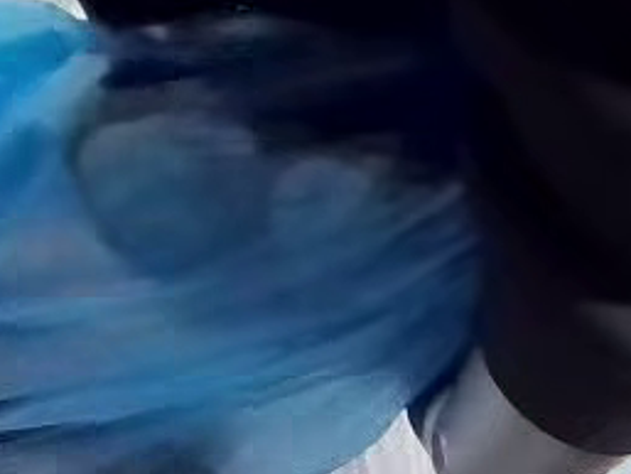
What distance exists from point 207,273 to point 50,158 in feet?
0.070

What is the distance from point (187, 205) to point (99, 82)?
0.016 meters

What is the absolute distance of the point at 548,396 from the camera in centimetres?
9.7

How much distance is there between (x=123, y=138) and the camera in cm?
9.6

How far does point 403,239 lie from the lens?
0.101 meters

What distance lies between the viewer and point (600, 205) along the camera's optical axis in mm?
63

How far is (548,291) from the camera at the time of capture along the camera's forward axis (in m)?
0.076

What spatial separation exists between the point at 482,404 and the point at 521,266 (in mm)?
47

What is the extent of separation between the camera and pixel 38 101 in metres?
0.101

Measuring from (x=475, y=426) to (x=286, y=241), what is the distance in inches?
1.91

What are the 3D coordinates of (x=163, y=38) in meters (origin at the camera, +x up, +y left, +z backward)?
(0.020, 0.015, -0.088)

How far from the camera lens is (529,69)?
0.062 meters

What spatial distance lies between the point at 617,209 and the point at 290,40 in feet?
0.130

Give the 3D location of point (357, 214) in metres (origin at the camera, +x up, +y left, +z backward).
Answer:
(0.003, -0.005, -0.098)

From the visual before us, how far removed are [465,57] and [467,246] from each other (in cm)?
3.0

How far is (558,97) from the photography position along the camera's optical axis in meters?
0.060

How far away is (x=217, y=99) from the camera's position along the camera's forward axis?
9.1 cm

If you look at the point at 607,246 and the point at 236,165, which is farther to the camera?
the point at 236,165

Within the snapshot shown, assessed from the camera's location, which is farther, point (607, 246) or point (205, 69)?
point (205, 69)

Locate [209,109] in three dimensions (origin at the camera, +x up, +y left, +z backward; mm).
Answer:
(14, 11, -91)
